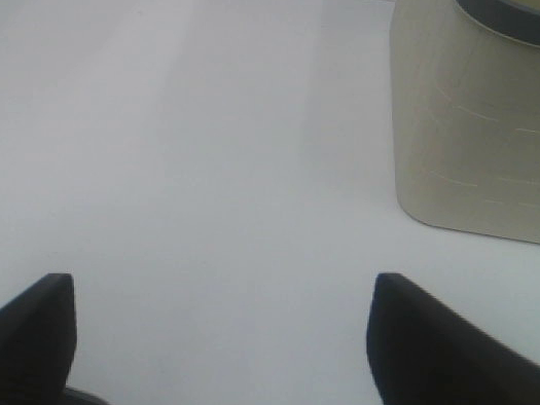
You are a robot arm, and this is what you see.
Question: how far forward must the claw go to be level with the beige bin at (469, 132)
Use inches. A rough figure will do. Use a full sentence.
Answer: The along-axis distance from the fingertips to the beige bin at (469, 132) works out to 9 in.

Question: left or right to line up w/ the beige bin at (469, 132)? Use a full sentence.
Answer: The lateral correction needed for the beige bin at (469, 132) is to the right.

